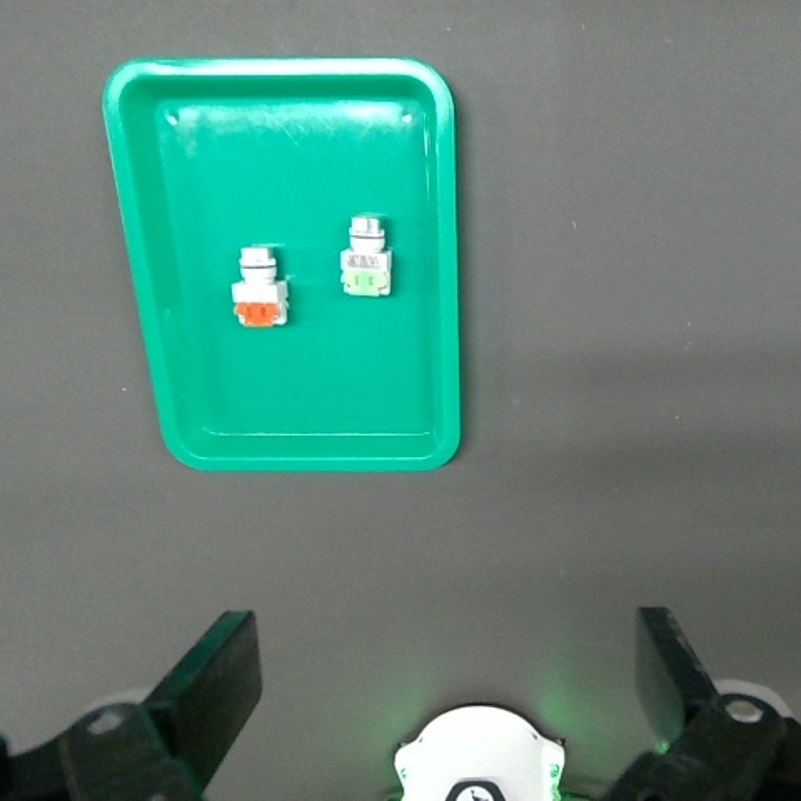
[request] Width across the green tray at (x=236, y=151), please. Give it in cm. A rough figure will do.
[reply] 27 centimetres
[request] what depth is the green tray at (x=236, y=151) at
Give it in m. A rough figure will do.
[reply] 0.52 metres
